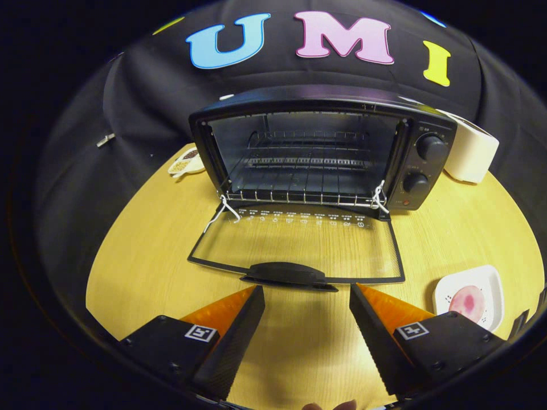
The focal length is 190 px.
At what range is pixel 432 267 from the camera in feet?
0.591

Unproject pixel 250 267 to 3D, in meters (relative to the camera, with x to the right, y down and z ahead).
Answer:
(-0.032, 0.091, 0.227)

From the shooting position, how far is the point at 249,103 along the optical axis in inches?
6.97

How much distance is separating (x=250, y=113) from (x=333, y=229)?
8.47 inches

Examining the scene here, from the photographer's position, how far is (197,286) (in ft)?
0.765

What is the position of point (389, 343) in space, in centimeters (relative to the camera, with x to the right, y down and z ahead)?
(5.2, 7.8, 5.2)

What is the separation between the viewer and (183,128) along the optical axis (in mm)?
674

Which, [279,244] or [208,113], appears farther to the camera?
[279,244]

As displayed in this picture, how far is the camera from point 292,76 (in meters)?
0.506

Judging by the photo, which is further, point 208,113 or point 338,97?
point 208,113

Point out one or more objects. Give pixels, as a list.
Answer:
- food (467, 302)

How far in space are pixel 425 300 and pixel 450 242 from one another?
125mm

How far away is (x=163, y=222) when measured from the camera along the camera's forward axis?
346 mm

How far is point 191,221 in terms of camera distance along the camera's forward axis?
329 millimetres

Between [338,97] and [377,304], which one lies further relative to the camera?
[338,97]

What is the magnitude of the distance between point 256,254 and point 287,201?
0.099 m

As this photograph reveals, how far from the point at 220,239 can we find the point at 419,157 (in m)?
0.320

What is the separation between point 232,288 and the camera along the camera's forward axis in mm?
225
